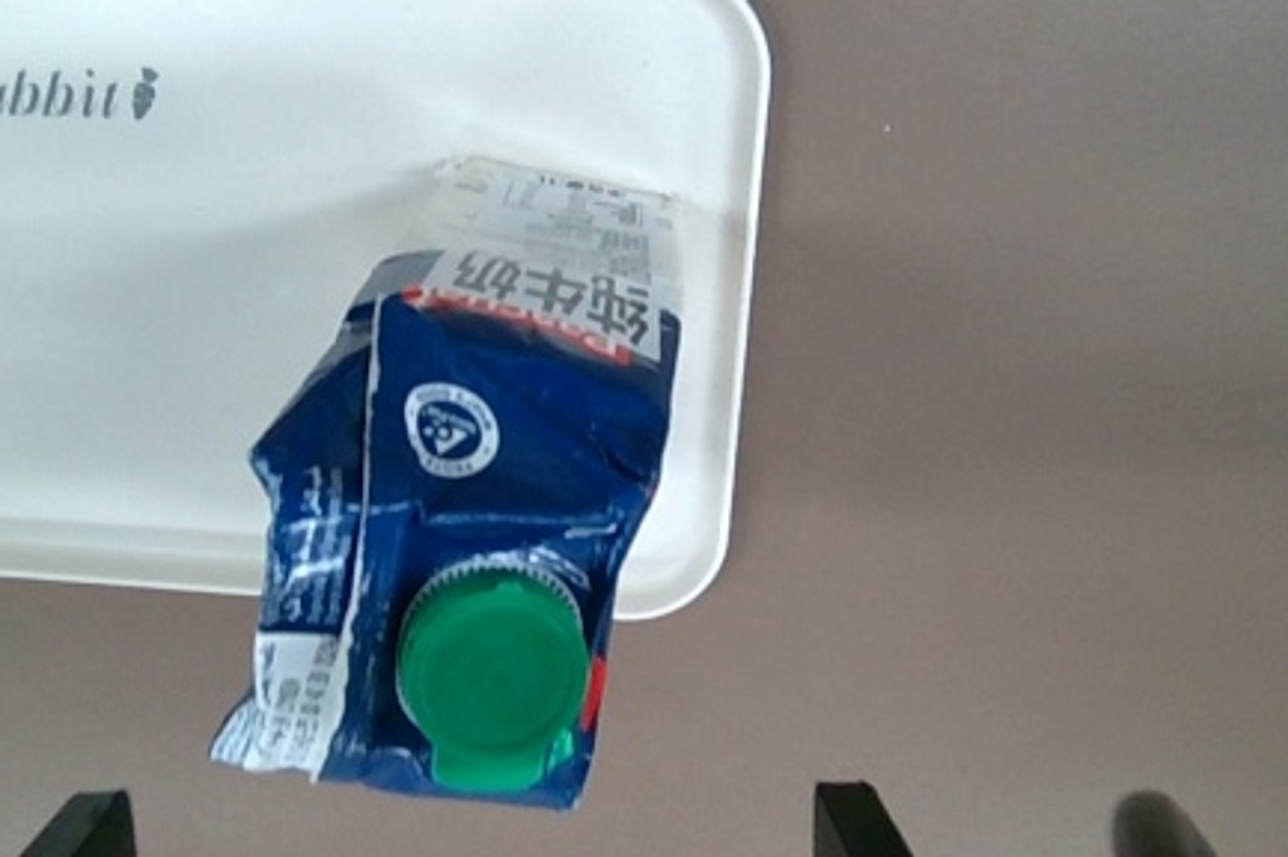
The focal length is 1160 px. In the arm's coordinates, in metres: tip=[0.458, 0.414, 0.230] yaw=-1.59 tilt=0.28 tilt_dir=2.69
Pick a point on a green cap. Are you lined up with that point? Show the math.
Green cap: at (495, 662)
Where the gripper would land: (499, 703)
Gap right in the image ≈ -0.001 m
Gap up in the image ≈ 0.007 m
Image right, in the arm's axes = (cos(yaw), sin(yaw)) = (cos(-1.59), sin(-1.59)) = (-0.019, -1.000)
Image up, in the arm's axes = (-sin(yaw), cos(yaw)) = (1.000, -0.019)
Move = gap right · image right + gap up · image up = -0.001 · (-0.019, -1.000) + 0.007 · (1.000, -0.019) = (0.007, 0.001) m
Goal = tip + move = (0.458, 0.414) + (0.007, 0.001) = (0.465, 0.415) m
Distance to move = √(0.007² + 0.001²) = 0.007 m
Lined up (within 0.02 m)? 0.007 < 0.02, so yes
